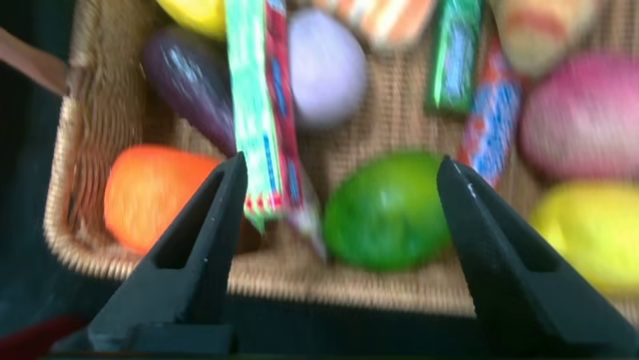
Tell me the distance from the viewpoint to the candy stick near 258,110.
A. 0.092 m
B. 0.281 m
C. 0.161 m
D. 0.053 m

C.

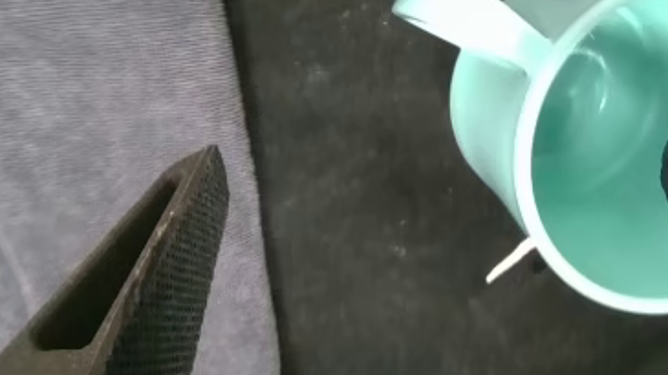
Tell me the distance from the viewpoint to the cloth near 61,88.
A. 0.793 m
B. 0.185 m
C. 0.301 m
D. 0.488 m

B.

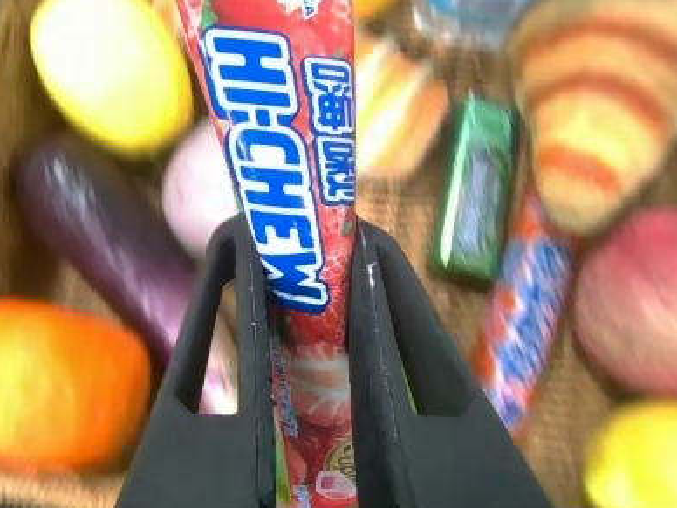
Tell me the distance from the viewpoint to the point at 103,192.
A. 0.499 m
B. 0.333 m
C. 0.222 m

C.

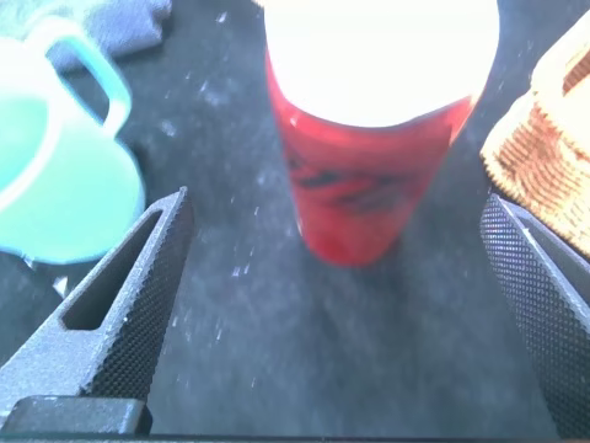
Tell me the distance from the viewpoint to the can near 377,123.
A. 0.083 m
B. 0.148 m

A.

